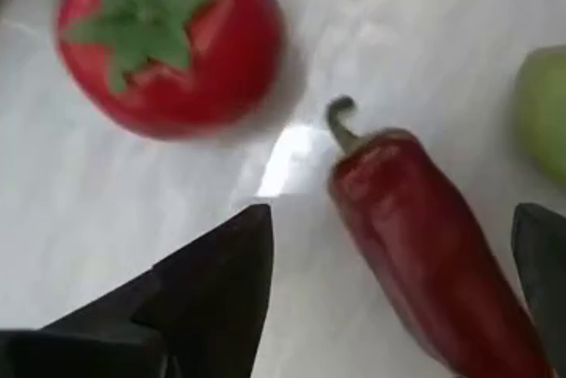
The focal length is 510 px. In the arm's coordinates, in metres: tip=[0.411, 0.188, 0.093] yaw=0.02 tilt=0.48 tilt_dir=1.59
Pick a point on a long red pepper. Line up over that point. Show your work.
Long red pepper: at (428, 245)
Where the gripper would land: (377, 223)
Error right in the picture: about 0.017 m
Error up in the picture: about -0.007 m
Picture right, in the arm's axes = (cos(yaw), sin(yaw)) = (cos(0.02), sin(0.02)) = (1.000, 0.020)
Picture up, in the arm's axes = (-sin(yaw), cos(yaw)) = (-0.020, 1.000)
Move = error right * picture right + error up * picture up = 0.017 * (1.000, 0.020) + (-0.007) * (-0.020, 1.000) = (0.017, -0.007) m
New position = tip + move = (0.411, 0.188) + (0.017, -0.007) = (0.428, 0.181) m
Distance to move = sqrt(0.017^2 + (-0.007)^2) = 0.018 m
Lined up to begin with (within 0.02 m)? 0.018 < 0.02, so yes
